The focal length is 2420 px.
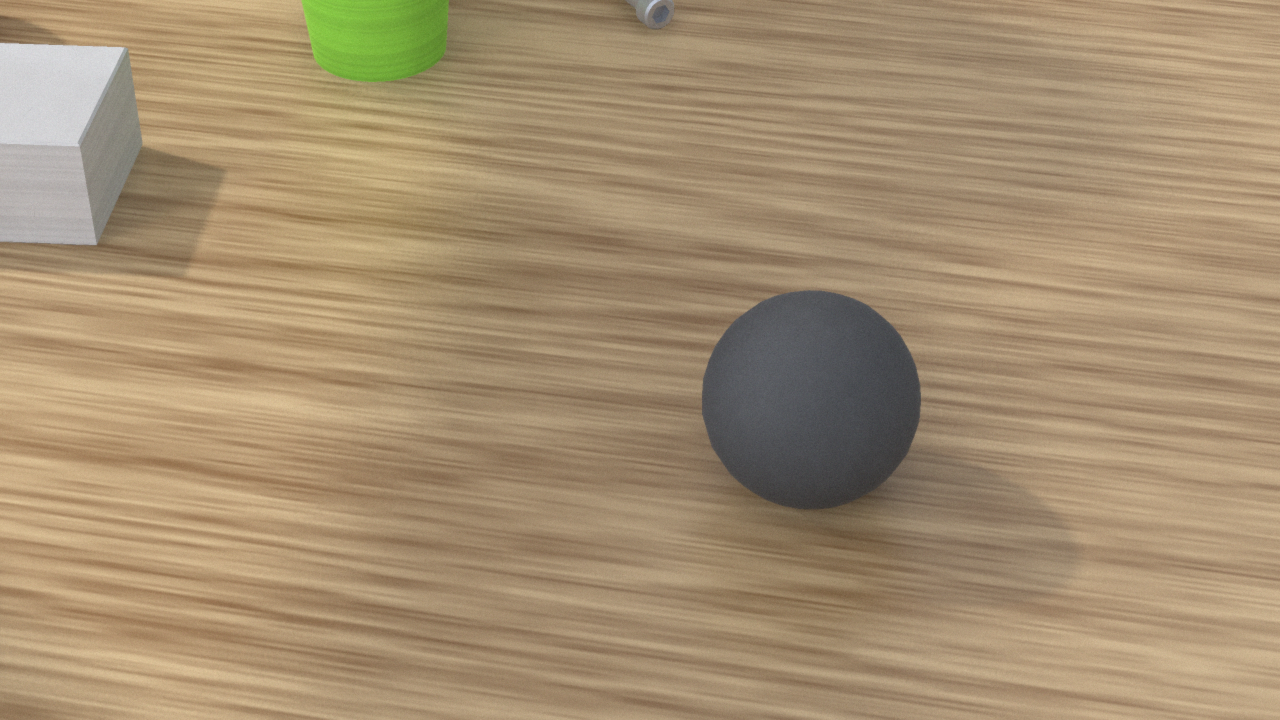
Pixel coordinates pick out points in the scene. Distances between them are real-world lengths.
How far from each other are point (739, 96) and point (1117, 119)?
0.12 m

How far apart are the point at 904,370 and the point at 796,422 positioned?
0.109 ft

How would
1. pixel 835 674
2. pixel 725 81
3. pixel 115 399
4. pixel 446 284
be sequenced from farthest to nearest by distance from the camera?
pixel 725 81 → pixel 446 284 → pixel 115 399 → pixel 835 674

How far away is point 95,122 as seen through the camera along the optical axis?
72.8 centimetres

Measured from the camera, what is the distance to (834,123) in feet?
2.59

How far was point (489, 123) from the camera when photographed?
2.596ft

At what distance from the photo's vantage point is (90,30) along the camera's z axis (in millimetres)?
842

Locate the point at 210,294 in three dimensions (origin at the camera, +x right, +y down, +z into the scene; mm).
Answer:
(-127, -19, 715)

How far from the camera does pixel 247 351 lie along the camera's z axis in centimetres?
69.3

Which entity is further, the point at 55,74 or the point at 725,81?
the point at 725,81

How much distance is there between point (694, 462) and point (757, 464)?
0.04 metres

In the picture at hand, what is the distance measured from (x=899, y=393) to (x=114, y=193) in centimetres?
27.6

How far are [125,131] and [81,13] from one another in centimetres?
11.0

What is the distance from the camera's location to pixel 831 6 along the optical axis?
85.2 cm

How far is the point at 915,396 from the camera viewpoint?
0.62m

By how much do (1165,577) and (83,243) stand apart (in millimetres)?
338

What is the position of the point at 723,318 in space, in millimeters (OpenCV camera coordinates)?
(24, -12, 704)

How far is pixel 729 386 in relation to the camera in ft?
2.00

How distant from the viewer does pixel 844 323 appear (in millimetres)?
608

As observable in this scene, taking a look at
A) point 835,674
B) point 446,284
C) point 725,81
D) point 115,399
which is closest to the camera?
point 835,674

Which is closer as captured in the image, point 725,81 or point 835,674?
point 835,674

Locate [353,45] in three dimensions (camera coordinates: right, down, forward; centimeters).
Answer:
(-9.5, -10.4, 80.3)
